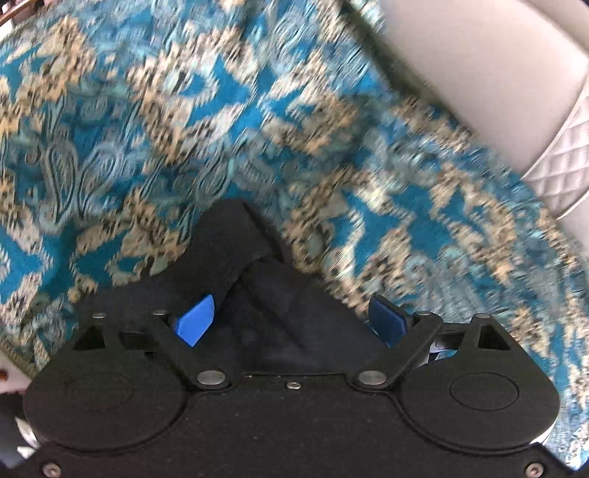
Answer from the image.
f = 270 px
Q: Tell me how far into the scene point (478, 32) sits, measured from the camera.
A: about 20.8cm
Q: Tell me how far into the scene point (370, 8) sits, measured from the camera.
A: about 24.1cm
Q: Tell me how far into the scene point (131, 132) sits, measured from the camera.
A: about 17.9cm
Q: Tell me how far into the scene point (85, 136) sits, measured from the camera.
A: about 15.4cm
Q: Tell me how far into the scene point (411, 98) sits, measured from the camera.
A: about 30.8cm
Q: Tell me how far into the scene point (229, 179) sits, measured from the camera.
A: about 23.0cm
